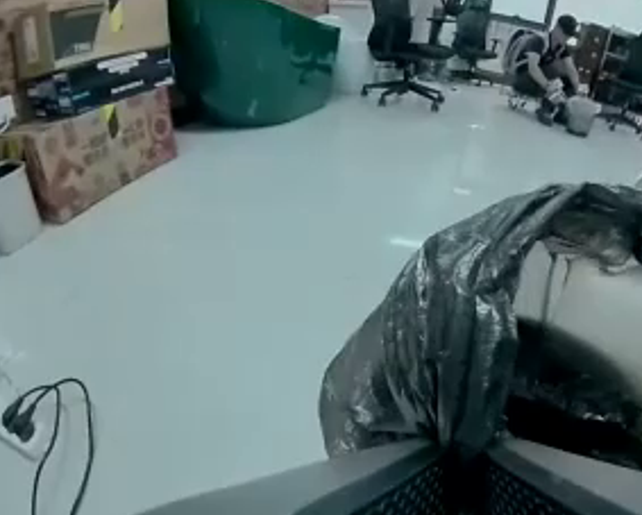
Is the spot at pixel [511, 10] at less than 280 centimetres from the camera? no
Determine whether the spot at pixel [375, 28] is located at a distance greater than 500 centimetres from the camera. no
What distance separates the spot at pixel [182, 7] from the camera? A rough figure will do. Write numbers in words. one hundred forty-one centimetres
Is the spot at pixel [398, 248] nearer to the point the photo was taken from than the spot at pixel [495, 55]? yes
